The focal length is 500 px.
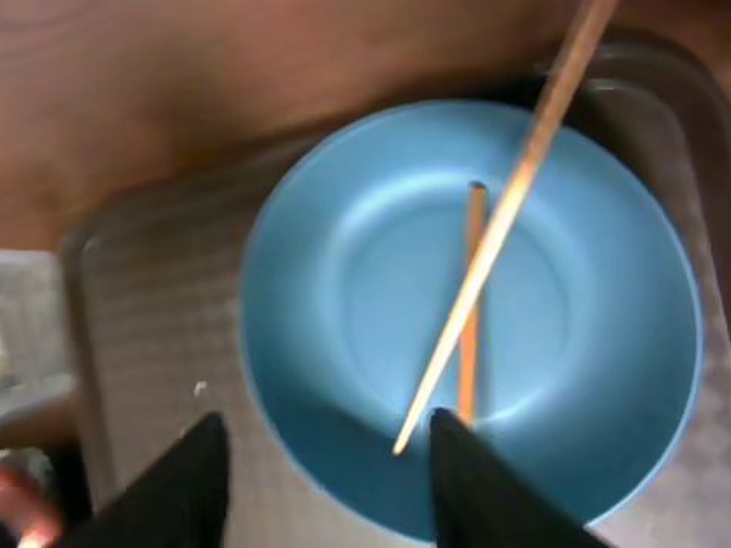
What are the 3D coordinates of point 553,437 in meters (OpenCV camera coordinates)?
(0.089, 0.079, 0.246)

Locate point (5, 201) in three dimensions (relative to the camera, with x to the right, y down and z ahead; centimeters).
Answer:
(-30.1, -6.0, 38.2)

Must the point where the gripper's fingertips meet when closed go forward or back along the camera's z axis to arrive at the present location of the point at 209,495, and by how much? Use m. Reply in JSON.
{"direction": "back", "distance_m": 0.018}

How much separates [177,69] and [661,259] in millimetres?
300

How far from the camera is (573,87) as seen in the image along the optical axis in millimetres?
188

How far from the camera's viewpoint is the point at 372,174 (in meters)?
0.252

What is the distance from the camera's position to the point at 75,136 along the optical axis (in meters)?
0.354

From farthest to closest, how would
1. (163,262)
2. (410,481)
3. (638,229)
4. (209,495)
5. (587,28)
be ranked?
(163,262)
(410,481)
(638,229)
(587,28)
(209,495)

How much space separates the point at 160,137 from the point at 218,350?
152 millimetres

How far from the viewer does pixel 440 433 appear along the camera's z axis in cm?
8.7

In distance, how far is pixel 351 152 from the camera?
236 millimetres

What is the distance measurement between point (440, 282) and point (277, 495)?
0.171 m

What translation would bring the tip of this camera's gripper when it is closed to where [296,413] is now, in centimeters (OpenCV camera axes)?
(-2.8, 4.1, 17.1)

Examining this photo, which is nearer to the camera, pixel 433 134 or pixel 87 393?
pixel 433 134

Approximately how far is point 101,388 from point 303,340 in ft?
0.616

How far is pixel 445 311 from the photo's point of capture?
0.268 meters

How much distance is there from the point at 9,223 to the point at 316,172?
0.306m

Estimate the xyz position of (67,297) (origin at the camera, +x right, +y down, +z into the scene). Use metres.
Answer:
(-0.229, 0.018, 0.358)

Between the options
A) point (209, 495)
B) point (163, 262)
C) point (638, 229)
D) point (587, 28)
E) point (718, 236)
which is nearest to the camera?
point (209, 495)

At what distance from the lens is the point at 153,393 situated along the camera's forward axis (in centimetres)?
33.8

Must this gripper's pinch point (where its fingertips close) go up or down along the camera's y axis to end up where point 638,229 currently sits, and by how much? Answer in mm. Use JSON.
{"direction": "up", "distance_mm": 52}

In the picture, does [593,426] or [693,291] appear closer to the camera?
[693,291]

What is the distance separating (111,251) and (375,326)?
0.207 meters

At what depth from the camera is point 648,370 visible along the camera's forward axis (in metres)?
0.215

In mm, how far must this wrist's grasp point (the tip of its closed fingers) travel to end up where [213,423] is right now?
21

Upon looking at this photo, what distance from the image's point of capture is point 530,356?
0.256 metres

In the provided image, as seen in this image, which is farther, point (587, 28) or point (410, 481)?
point (410, 481)
